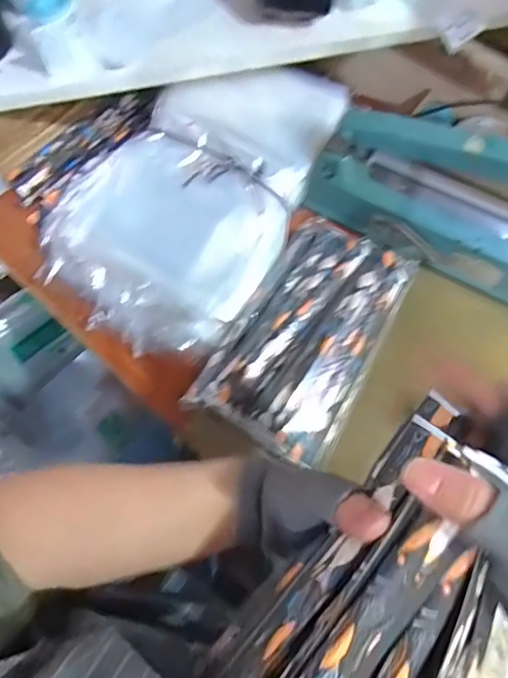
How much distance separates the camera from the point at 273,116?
0.575 meters

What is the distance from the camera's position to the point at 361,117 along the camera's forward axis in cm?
48.6

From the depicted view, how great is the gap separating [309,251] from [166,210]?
0.160 metres

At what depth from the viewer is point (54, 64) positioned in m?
0.497

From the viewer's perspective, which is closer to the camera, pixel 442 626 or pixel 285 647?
pixel 442 626

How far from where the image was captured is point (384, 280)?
19.79 inches

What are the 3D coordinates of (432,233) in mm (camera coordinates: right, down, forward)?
(188, -111, 504)

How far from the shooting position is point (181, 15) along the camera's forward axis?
54.8 cm

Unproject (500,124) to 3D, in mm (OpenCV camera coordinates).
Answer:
(272, -237, 527)

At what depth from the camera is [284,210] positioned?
21.00 inches

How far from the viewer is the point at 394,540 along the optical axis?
22.4 centimetres

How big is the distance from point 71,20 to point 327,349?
41.7cm

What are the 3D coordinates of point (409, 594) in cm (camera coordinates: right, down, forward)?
(7.0, 11.5, 21.5)

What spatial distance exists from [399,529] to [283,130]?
49.6cm

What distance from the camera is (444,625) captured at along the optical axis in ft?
0.700

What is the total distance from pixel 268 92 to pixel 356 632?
1.804ft

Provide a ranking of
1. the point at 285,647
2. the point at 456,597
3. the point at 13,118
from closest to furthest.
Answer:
the point at 456,597 < the point at 285,647 < the point at 13,118

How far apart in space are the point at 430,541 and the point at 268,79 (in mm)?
529

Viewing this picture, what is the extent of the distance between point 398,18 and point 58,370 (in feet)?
2.470

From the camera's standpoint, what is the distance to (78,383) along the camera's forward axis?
930mm

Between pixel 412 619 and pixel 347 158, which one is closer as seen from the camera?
pixel 412 619

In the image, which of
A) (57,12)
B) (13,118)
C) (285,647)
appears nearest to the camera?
(285,647)

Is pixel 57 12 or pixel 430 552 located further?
pixel 57 12
